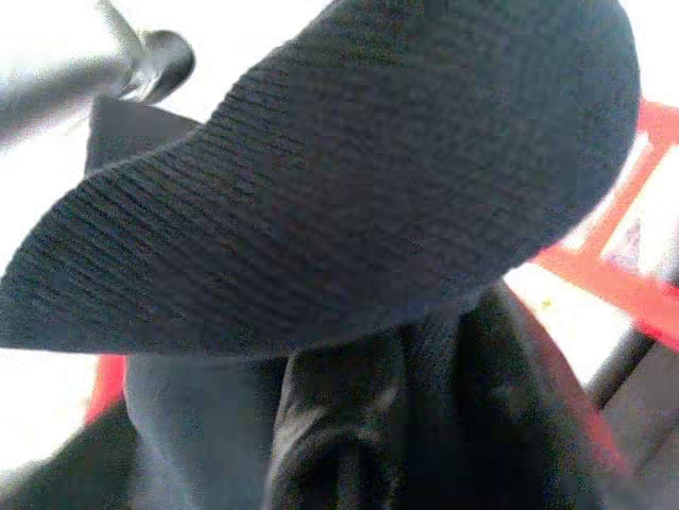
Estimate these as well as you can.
Measure how far the spot at x=204, y=429 and the spot at x=91, y=192 are from each other.
A) 9.0cm
B) 4.6cm
C) 1.2cm
D) 2.4cm
B) 4.6cm
Measure how far the spot at x=466, y=406 and the spot at x=474, y=367 are from each other.
0.6cm
Measure how far the spot at x=67, y=241 and the spot at x=500, y=89 are from each other.
A) 6.0cm
B) 3.0cm
C) 1.5cm
A) 6.0cm
Find the distance between the spot at x=208, y=315 and the camera.
A) 2.0cm
B) 1.2cm
C) 5.6cm
D) 3.4cm
C) 5.6cm
what is distance of the spot at x=67, y=241 to the camera
A) 2.9cm
B) 5.7cm
B) 5.7cm
